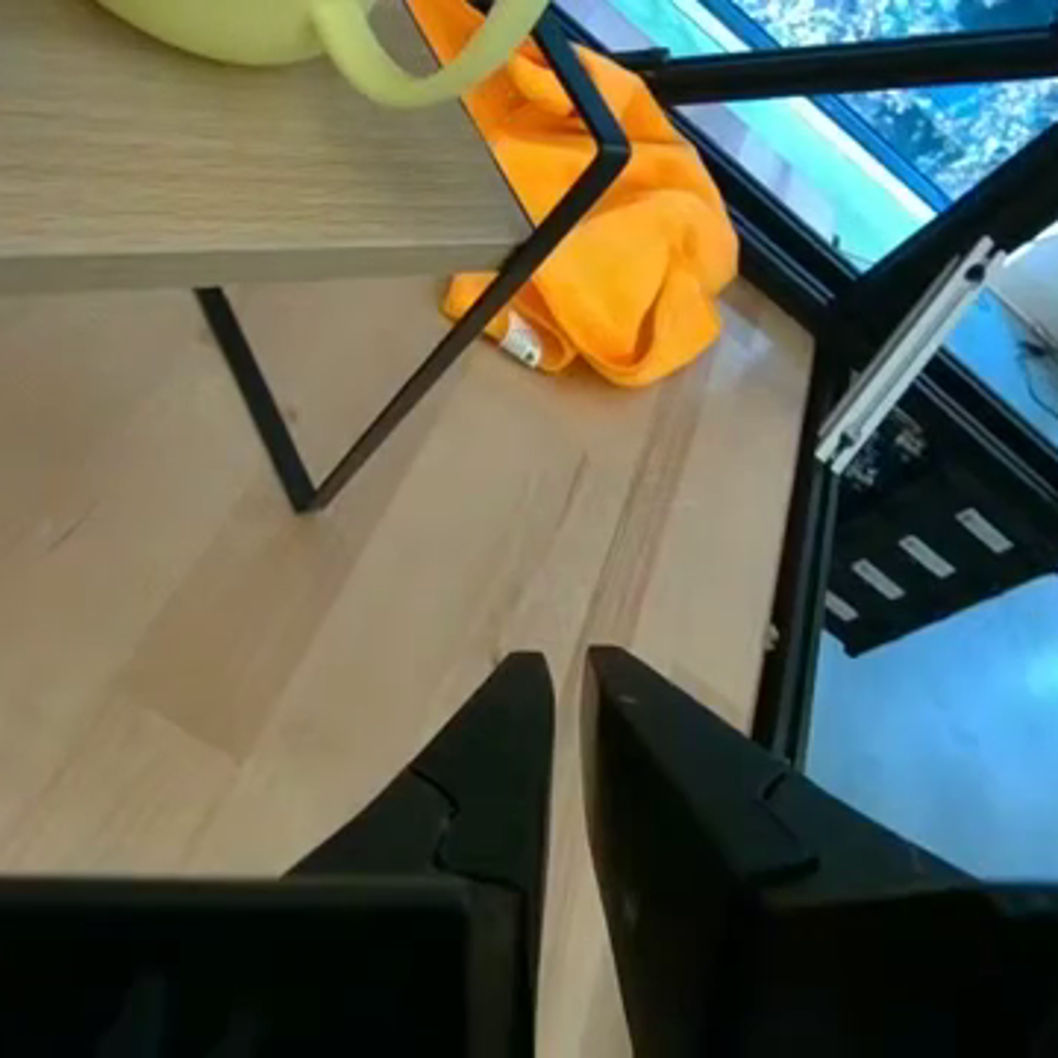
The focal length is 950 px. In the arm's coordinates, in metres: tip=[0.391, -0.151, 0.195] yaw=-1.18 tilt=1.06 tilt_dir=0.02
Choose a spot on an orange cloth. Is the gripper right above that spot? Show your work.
Orange cloth: at (615, 304)
Where the gripper would land: (98, 969)
Offset right in the picture: about 0.163 m
Offset up in the picture: about 0.302 m
Picture right, in the arm's axes = (cos(yaw), sin(yaw)) = (cos(-1.18), sin(-1.18)) = (0.381, -0.925)
Picture up, in the arm's axes = (-sin(yaw), cos(yaw)) = (0.925, 0.381)
Move = offset right * picture right + offset up * picture up = 0.163 * (0.381, -0.925) + 0.302 * (0.925, 0.381) = (0.341, -0.036) m
New position = tip + move = (0.391, -0.151) + (0.341, -0.036) = (0.732, -0.187) m
Distance to move = sqrt(0.341^2 + (-0.036)^2) = 0.343 m
Lined up (within 0.02 m)? 0.343 >= 0.02, so no
